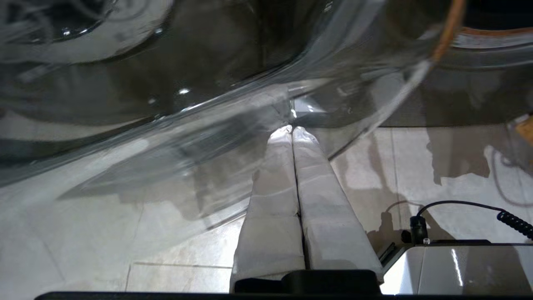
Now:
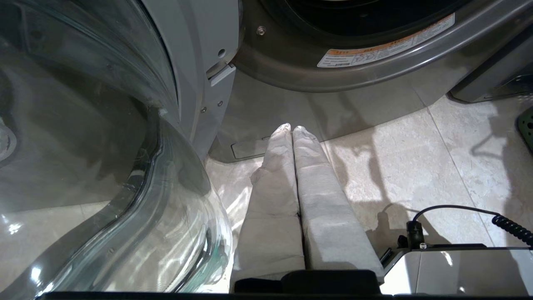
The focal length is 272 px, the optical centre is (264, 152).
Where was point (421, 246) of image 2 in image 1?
[425, 241]
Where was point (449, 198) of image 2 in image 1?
[454, 194]
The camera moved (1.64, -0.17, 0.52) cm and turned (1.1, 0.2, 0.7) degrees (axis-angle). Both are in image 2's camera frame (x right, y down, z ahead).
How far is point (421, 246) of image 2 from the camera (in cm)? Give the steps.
Same point in image 1: (425, 241)
Lens distortion: small
Corrected for the turn = (425, 241) rotated by (-1.1, -0.2, -0.7) degrees = (426, 245)
Disparity in x = 426 - 421 = 5 px, too small to triangulate
Estimated depth ≈ 45.2 cm
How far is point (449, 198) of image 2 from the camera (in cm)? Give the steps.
Same point in image 1: (454, 194)
Lens distortion: small
Corrected for the turn = (454, 194) rotated by (-1.1, -0.2, -0.7) degrees = (454, 197)
Disparity in x = 454 - 449 = 5 px, too small to triangulate
Estimated depth ≈ 71.5 cm
